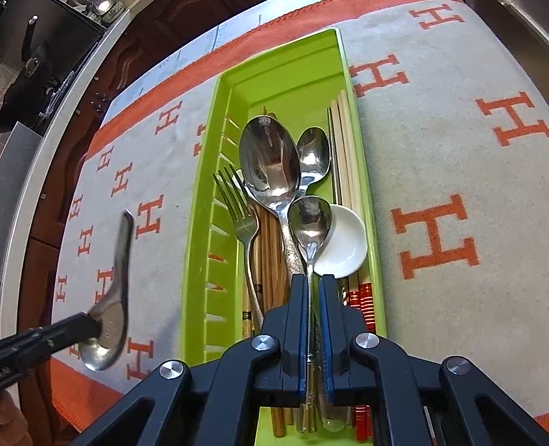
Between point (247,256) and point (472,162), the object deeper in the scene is point (247,256).
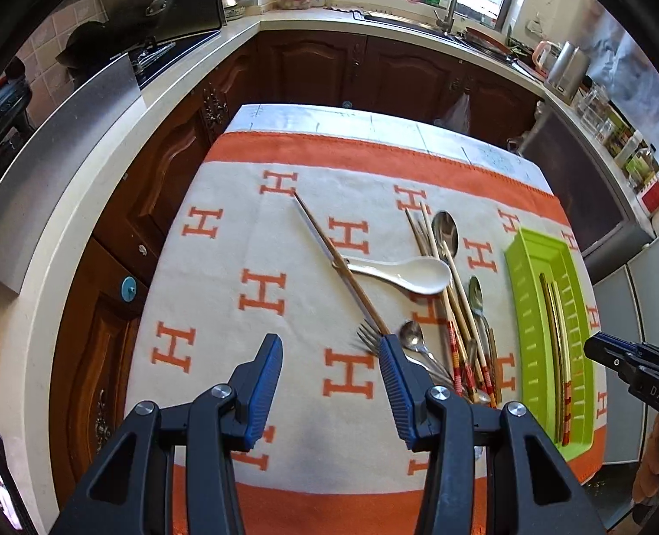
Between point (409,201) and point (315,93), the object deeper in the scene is point (315,93).
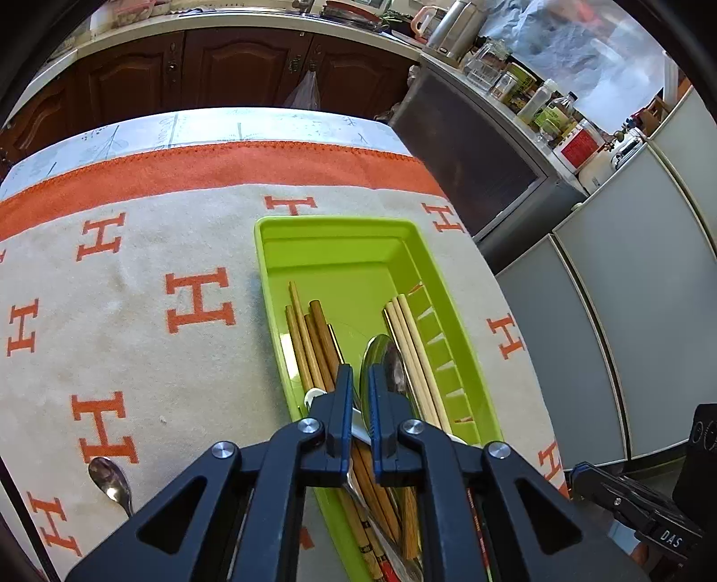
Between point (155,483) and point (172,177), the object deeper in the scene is point (172,177).
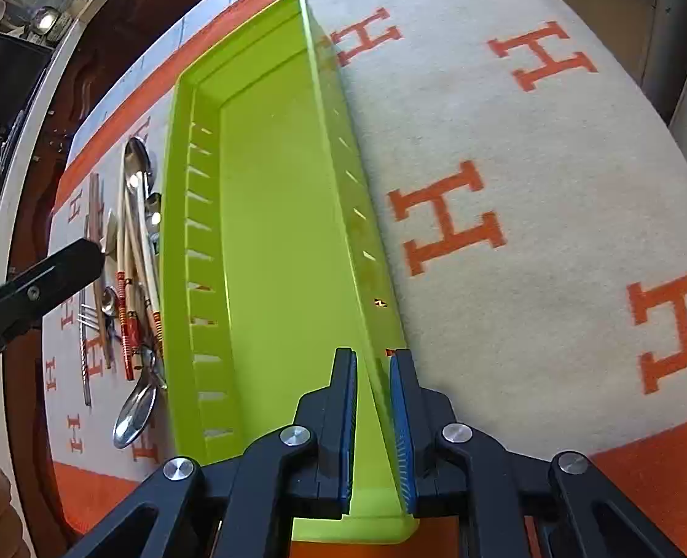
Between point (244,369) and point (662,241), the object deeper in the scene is point (244,369).
